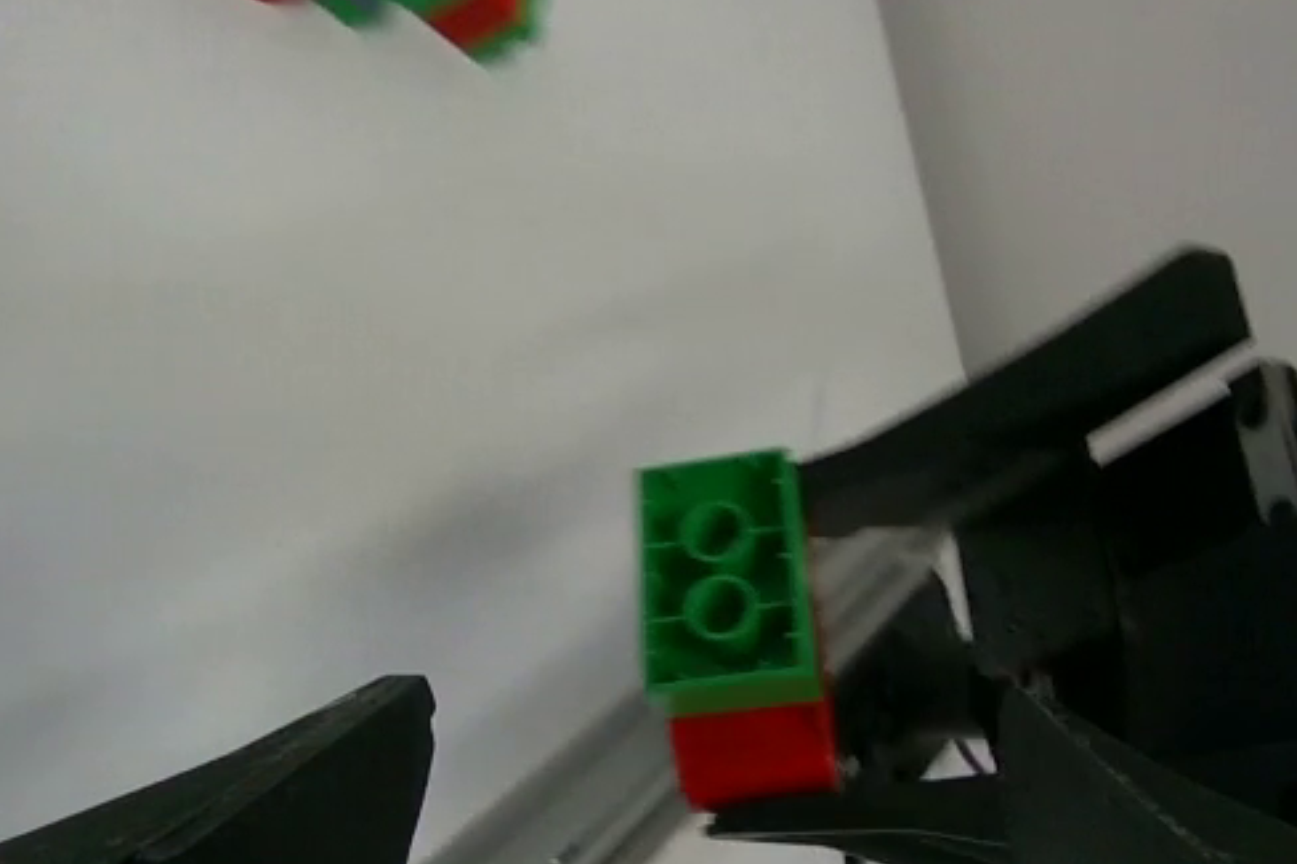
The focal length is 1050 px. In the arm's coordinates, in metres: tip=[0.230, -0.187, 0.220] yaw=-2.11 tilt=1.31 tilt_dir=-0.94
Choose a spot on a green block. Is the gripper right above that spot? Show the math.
Green block: at (729, 607)
Spot straight below the gripper: (52, 749)
Gap right in the image: about 0.040 m
Gap up in the image: about 0.024 m
Image right, in the arm's axes = (cos(yaw), sin(yaw)) = (cos(-2.11), sin(-2.11)) = (-0.513, -0.858)
Image up, in the arm's axes = (-sin(yaw), cos(yaw)) = (0.858, -0.513)
Move = gap right * image right + gap up * image up = 0.040 * (-0.513, -0.858) + 0.024 * (0.858, -0.513) = (0.000, -0.047) m
New position = tip + move = (0.230, -0.187) + (0.000, -0.047) = (0.230, -0.234) m
Distance to move = sqrt(0.000^2 + (-0.047)^2) = 0.047 m
Lined up (within 0.02 m)? 0.047 >= 0.02, so no
